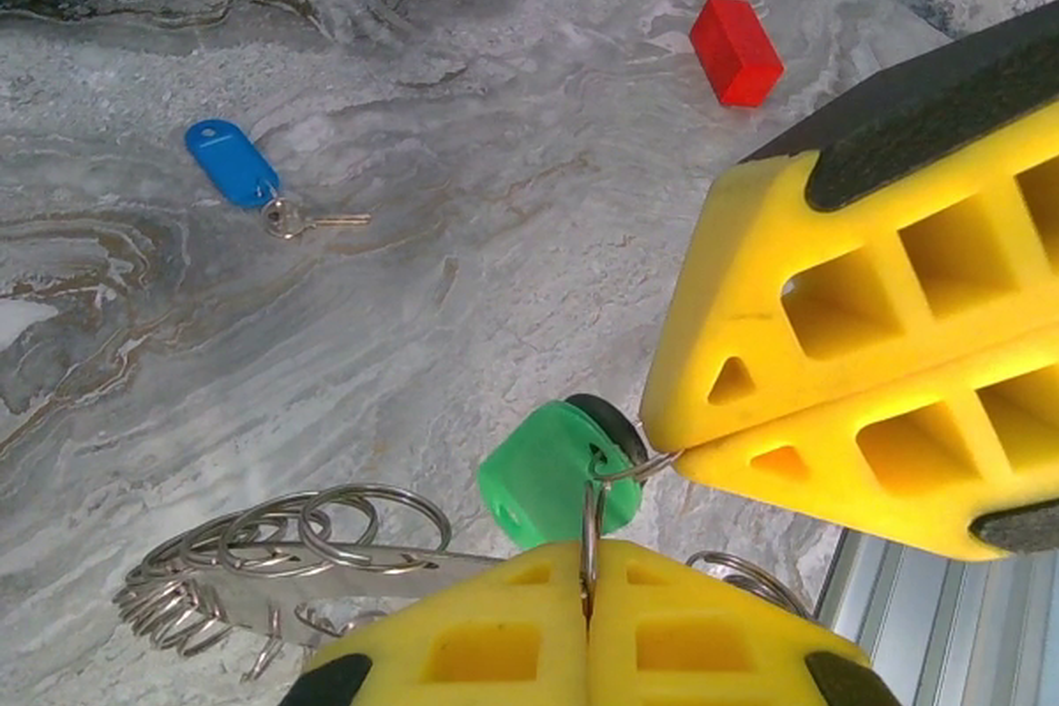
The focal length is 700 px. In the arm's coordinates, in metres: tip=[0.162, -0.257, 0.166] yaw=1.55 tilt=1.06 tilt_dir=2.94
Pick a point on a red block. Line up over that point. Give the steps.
Red block: at (731, 43)
Spot straight below the gripper: (432, 689)
Offset right in the picture ~ 0.127 m
Offset up in the picture ~ 0.330 m
Picture right, in the arm's axes = (cos(yaw), sin(yaw)) = (cos(1.55), sin(1.55)) = (0.021, 1.000)
Picture up, in the arm's axes = (-sin(yaw), cos(yaw)) = (-1.000, 0.021)
Move = offset right * picture right + offset up * picture up = 0.127 * (0.021, 1.000) + 0.330 * (-1.000, 0.021) = (-0.327, 0.134) m
New position = tip + move = (0.162, -0.257) + (-0.327, 0.134) = (-0.165, -0.123) m
Distance to move = sqrt((-0.327)**2 + 0.134**2) = 0.353 m
Already lined up (within 0.02 m)? 0.353 >= 0.02, so no
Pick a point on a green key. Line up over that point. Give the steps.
Green key: at (551, 498)
Spot straight below the gripper: (432, 689)
Offset right in the picture ~ -0.001 m
Offset up in the picture ~ 0.015 m
Picture right, in the arm's axes = (cos(yaw), sin(yaw)) = (cos(1.55), sin(1.55)) = (0.021, 1.000)
Picture up, in the arm's axes = (-sin(yaw), cos(yaw)) = (-1.000, 0.021)
Move = offset right * picture right + offset up * picture up = -0.001 * (0.021, 1.000) + 0.015 * (-1.000, 0.021) = (-0.015, -0.001) m
New position = tip + move = (0.162, -0.257) + (-0.015, -0.001) = (0.147, -0.258) m
Distance to move = sqrt((-0.015)**2 + (-0.001)**2) = 0.015 m
Already lined up (within 0.02 m)? 0.015 < 0.02, so yes
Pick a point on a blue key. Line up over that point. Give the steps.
Blue key: at (233, 163)
Spot straight below the gripper: (432, 689)
Offset right in the picture ~ -0.103 m
Offset up in the picture ~ 0.183 m
Picture right, in the arm's axes = (cos(yaw), sin(yaw)) = (cos(1.55), sin(1.55)) = (0.021, 1.000)
Picture up, in the arm's axes = (-sin(yaw), cos(yaw)) = (-1.000, 0.021)
Move = offset right * picture right + offset up * picture up = -0.103 * (0.021, 1.000) + 0.183 * (-1.000, 0.021) = (-0.185, -0.099) m
New position = tip + move = (0.162, -0.257) + (-0.185, -0.099) = (-0.023, -0.356) m
Distance to move = sqrt((-0.185)**2 + (-0.099)**2) = 0.210 m
Already lined up (within 0.02 m)? 0.210 >= 0.02, so no
